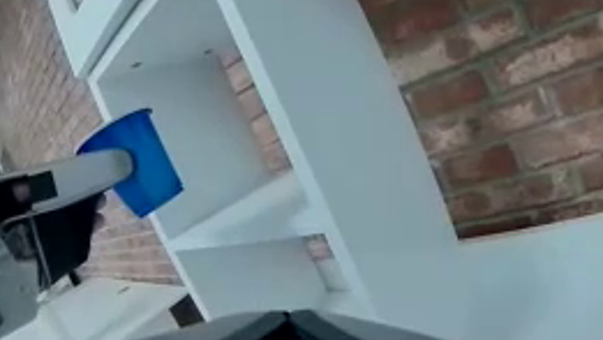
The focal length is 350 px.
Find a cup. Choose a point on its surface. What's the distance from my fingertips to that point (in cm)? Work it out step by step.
Where the fingertips would meet: at (268, 307), depth ≈ 10.7 cm
Cup: at (142, 160), depth ≈ 26.7 cm
Forward = object depth - fingertip depth = 26.7 - 10.7 = 16.0 cm
Right of the fingertips ≈ -11.2 cm
Down from the fingertips ≈ -3.9 cm
Distance = √(forward² + right² + down²) = √(16.0² + (-11.2)² + (-3.9)²) = 19.9 cm
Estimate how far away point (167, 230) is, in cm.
44.0
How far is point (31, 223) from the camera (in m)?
0.23
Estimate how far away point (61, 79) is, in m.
1.23
